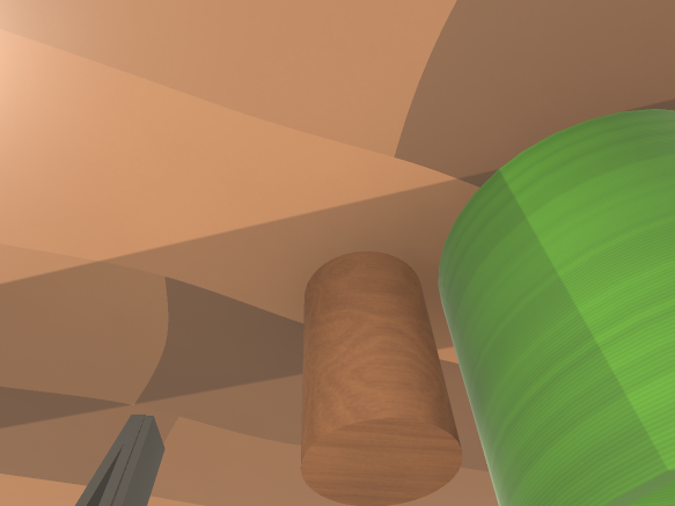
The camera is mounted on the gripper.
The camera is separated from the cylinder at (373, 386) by 101 millimeters.
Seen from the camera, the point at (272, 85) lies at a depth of 108 millimeters.
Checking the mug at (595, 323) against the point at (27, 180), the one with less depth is the mug at (595, 323).
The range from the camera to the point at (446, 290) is 132 millimeters.
